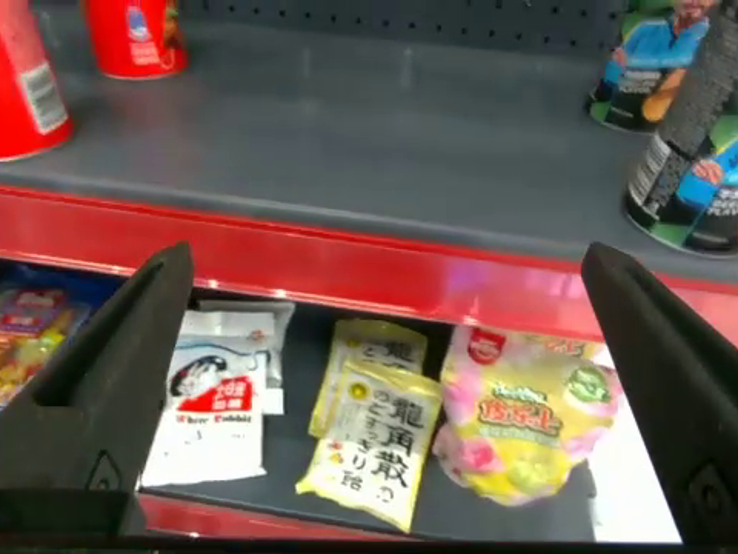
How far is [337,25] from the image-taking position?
0.482m

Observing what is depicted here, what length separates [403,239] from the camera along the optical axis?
27.0cm

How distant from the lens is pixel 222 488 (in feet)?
1.904

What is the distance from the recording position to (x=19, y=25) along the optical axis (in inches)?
9.73

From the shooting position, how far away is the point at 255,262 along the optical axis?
0.270 meters

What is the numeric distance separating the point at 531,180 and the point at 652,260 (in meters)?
0.085

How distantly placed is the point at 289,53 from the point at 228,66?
62 millimetres

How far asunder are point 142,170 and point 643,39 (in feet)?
1.075

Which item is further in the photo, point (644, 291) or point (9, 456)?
point (644, 291)

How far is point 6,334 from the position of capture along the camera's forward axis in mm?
662

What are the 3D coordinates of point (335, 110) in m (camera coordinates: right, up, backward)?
(-0.024, 0.121, -0.365)

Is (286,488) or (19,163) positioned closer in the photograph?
(19,163)

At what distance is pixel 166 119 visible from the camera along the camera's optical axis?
333 millimetres

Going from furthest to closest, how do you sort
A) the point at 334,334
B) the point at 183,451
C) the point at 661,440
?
1. the point at 334,334
2. the point at 183,451
3. the point at 661,440

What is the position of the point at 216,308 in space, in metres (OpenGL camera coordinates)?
(-0.219, -0.046, -0.718)

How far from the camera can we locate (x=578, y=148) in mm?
353

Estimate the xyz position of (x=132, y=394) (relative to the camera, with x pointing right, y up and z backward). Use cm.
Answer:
(-4.3, -2.1, -9.0)

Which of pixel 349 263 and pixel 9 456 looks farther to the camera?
pixel 349 263

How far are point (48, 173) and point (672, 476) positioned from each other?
311 mm

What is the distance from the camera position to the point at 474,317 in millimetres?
278

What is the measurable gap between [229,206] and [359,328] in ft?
1.654

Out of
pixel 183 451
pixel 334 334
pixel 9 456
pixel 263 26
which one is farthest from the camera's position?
pixel 334 334
